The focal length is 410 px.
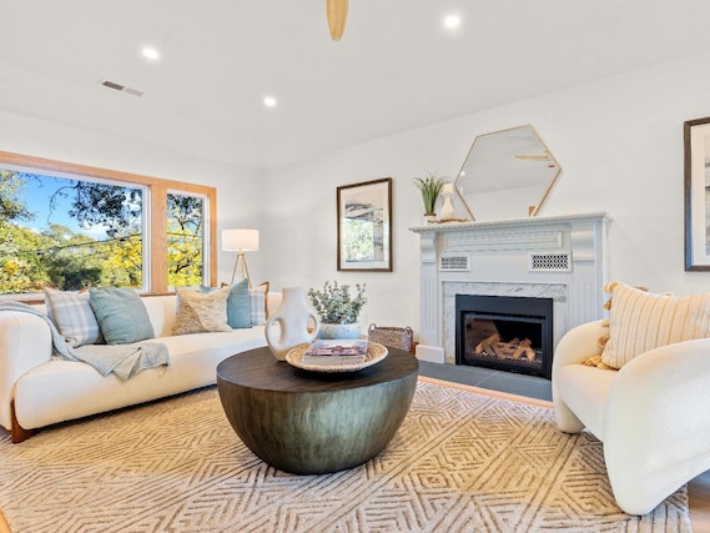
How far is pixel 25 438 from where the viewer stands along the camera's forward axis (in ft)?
7.29

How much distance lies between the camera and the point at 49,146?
157 inches

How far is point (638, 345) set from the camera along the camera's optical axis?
69.7 inches

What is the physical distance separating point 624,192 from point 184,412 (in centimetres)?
347

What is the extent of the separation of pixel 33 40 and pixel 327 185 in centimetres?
290

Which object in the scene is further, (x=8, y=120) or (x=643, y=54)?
(x=8, y=120)

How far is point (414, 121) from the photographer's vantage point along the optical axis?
4.11 m

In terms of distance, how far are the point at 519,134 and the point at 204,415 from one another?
329cm

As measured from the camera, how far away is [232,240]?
4815 mm

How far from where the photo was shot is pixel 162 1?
2550 mm

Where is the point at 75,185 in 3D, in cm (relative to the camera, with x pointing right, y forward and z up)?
(-283, 428, 82)

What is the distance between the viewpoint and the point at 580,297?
9.91 feet

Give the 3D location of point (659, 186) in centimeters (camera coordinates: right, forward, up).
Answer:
(223, 289, 58)

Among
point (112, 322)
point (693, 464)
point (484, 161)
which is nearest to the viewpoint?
point (693, 464)

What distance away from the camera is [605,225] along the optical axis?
3049mm

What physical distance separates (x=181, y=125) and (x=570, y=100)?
3.89m

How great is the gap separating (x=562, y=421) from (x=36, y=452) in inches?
104

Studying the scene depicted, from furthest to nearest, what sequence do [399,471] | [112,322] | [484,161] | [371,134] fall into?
[371,134] → [484,161] → [112,322] → [399,471]

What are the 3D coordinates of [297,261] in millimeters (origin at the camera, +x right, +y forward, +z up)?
(-753, 5438, 66)

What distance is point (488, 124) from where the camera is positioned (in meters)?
3.74

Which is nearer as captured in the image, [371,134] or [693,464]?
[693,464]

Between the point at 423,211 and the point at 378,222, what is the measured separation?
0.56 m

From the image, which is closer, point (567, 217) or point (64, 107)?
point (567, 217)
